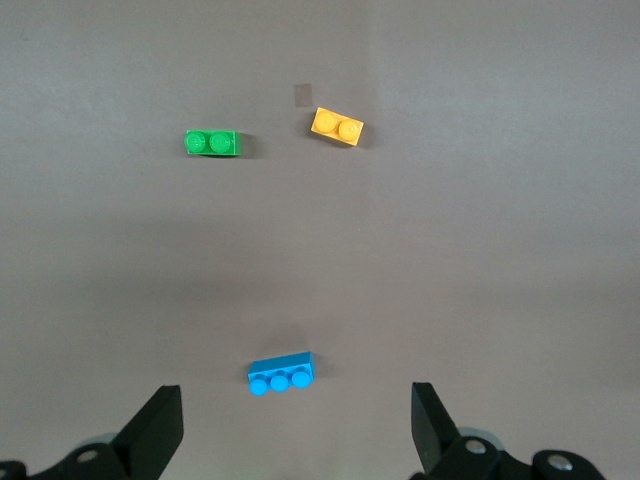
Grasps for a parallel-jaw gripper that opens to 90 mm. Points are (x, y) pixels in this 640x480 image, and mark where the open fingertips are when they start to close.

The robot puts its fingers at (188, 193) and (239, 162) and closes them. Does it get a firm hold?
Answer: No

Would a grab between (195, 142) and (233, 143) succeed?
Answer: No

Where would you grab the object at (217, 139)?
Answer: [[213, 123], [215, 162]]

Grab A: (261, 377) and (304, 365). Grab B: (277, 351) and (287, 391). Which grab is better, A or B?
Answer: B

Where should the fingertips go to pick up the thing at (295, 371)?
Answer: [[286, 349], [301, 389]]

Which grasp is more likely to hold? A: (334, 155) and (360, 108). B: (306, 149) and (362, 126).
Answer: A

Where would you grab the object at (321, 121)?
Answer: [[330, 147], [343, 109]]

